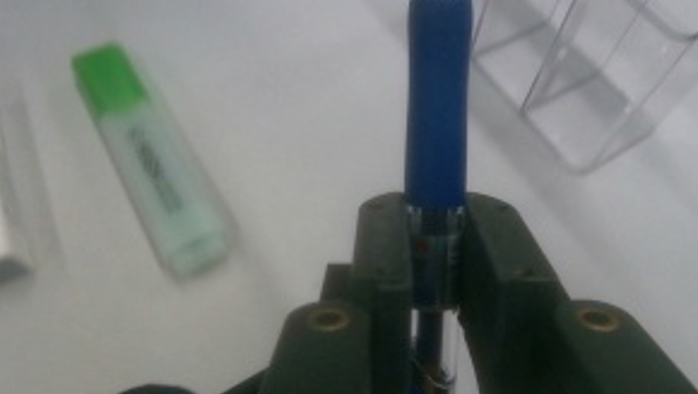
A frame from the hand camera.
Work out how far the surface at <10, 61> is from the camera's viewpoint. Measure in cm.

roughly 26.0 centimeters

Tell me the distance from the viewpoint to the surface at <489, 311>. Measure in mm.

roughly 74 millimeters

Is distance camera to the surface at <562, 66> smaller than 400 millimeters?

yes

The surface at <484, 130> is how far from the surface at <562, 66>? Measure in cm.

roughly 4.7 centimeters

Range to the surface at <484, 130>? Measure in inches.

roughly 9.8 inches

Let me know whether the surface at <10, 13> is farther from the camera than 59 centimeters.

no

